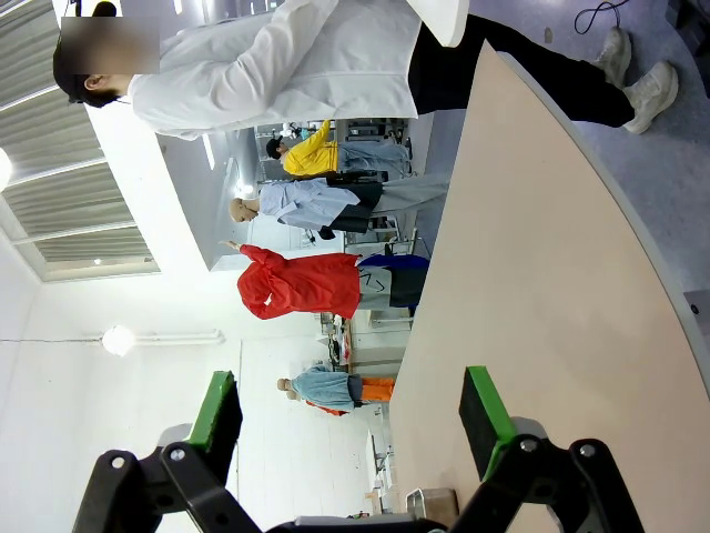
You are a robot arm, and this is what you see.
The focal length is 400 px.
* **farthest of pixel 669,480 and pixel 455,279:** pixel 455,279
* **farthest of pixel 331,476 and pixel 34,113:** pixel 331,476
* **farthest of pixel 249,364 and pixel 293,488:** pixel 249,364
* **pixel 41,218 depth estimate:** 3.59 metres
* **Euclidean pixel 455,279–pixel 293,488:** 4.54 metres
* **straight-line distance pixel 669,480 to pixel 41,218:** 5.18 metres
